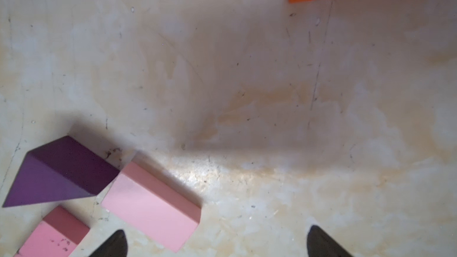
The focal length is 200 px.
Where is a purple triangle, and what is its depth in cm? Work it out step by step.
Position in the image: (62, 172)
Edge pixels: (54, 140), (62, 200)
Span in pixels = √((62 − 54)² + (200 − 140)²) = 61 px
Physical span ≈ 3.5 cm
Depth = focal length × physical span ÷ span in pixels = 200 × 3.5 ÷ 61 = 11.5 cm
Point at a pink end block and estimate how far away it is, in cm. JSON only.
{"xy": [60, 231], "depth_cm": 13.7}
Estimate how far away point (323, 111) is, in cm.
12.8
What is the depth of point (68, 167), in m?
0.12
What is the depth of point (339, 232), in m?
0.15
